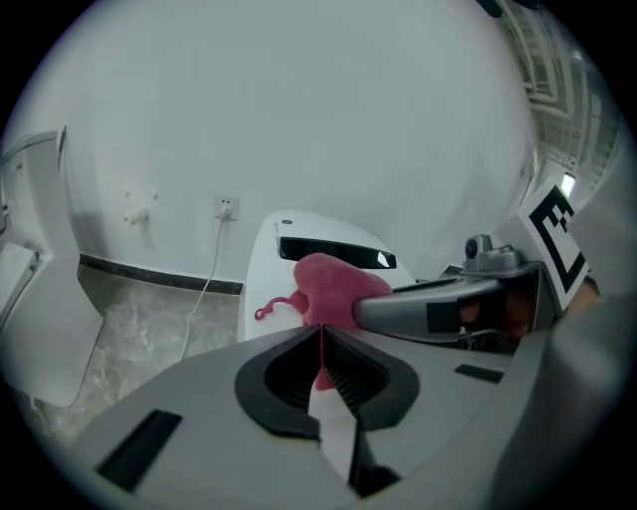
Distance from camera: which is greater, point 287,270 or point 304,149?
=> point 304,149
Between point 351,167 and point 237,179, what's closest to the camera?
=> point 237,179
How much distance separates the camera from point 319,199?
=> about 52 centimeters
